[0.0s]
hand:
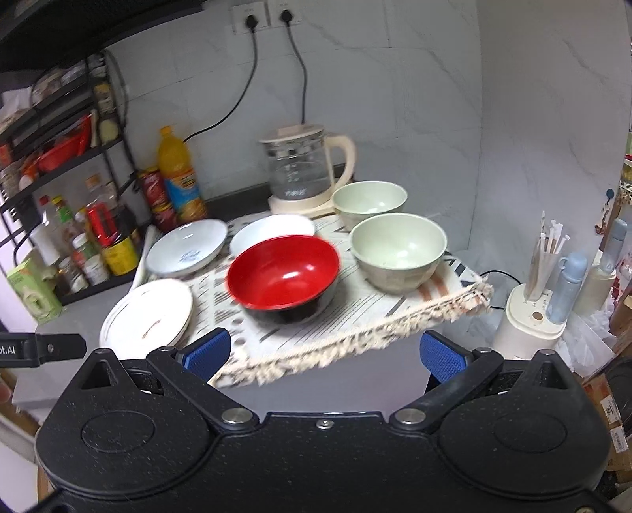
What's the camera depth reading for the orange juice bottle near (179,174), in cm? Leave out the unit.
60.3
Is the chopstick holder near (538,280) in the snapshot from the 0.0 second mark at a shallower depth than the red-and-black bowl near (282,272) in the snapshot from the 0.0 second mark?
No
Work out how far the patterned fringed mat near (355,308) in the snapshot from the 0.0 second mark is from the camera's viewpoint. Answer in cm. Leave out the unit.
43.0
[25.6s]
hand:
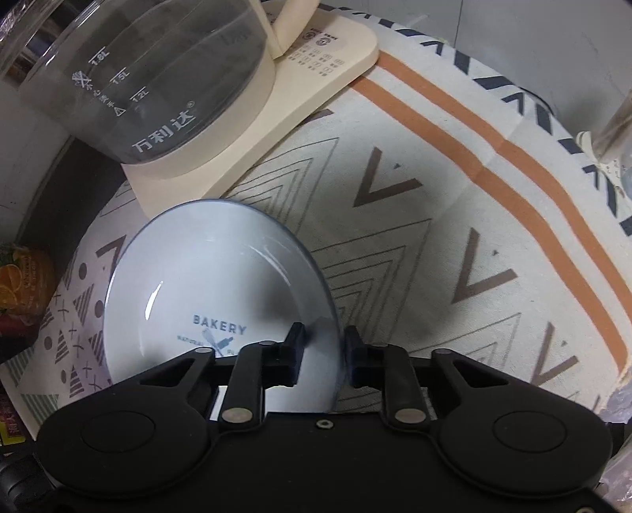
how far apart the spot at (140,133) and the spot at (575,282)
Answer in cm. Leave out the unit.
27.5
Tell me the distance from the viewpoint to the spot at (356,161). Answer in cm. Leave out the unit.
17.9
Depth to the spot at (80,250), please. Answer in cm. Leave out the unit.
21.5
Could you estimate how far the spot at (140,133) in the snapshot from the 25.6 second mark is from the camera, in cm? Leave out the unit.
12.2
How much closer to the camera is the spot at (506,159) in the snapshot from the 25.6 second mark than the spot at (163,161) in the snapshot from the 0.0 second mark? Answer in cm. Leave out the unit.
41.8
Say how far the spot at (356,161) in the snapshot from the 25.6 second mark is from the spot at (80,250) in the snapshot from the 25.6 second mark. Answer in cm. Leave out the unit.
26.7
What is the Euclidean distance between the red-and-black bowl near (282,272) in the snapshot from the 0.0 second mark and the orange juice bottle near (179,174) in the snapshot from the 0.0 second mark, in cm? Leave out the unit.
37.0
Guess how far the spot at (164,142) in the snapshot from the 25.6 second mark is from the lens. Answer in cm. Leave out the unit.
13.7
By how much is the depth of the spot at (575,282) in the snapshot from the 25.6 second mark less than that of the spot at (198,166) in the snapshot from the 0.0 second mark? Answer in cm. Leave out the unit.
54.9
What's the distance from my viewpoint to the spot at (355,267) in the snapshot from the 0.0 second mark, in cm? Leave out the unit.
49.9
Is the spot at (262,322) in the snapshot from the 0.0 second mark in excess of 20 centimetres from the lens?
Yes
